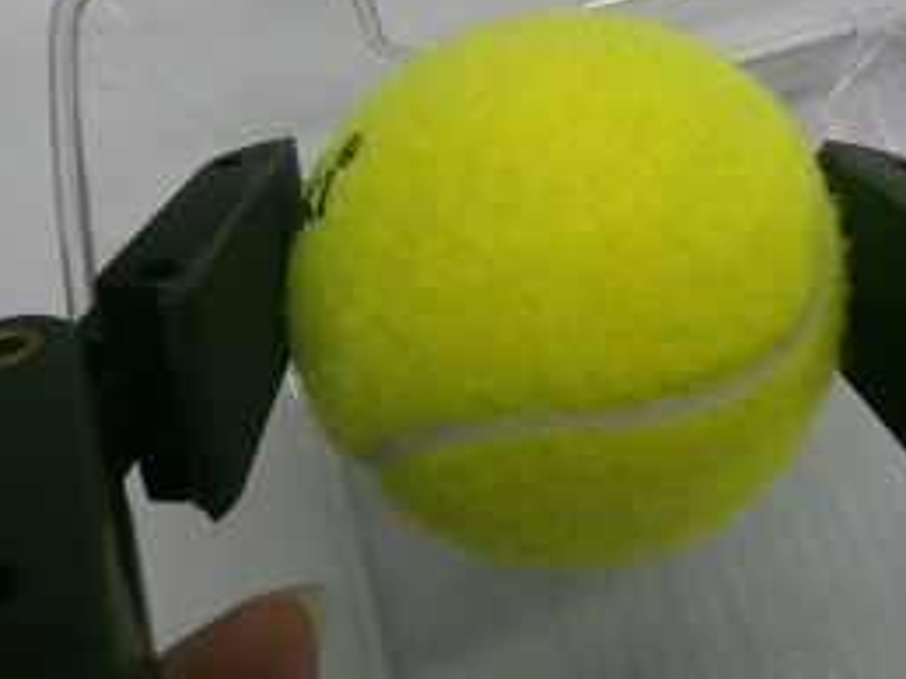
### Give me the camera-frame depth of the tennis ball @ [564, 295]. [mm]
78 mm

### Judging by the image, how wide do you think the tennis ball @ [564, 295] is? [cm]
6.8 cm

